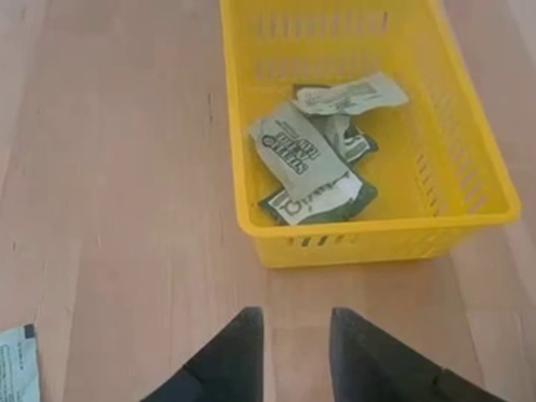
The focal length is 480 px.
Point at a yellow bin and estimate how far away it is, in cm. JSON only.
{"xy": [296, 40], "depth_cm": 26.9}
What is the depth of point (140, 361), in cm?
21.3
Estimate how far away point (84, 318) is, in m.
0.222
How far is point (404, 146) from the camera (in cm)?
26.8
